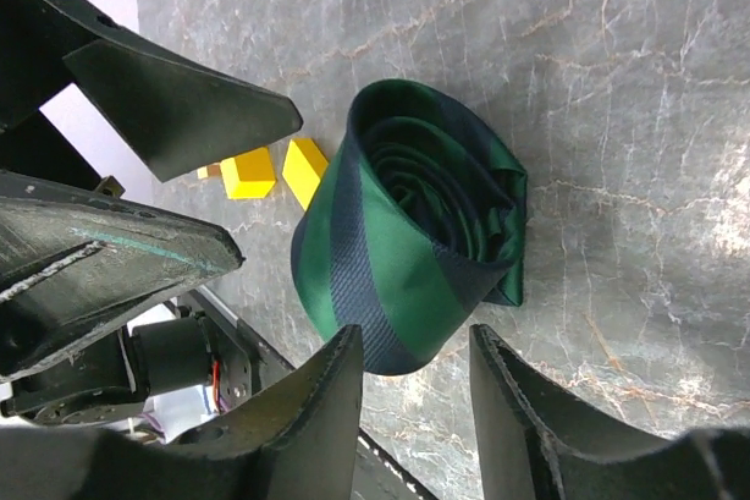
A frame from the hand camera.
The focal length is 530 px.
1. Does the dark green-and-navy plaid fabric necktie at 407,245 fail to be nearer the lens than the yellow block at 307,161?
No.
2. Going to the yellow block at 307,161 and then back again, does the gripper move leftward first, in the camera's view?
Yes.
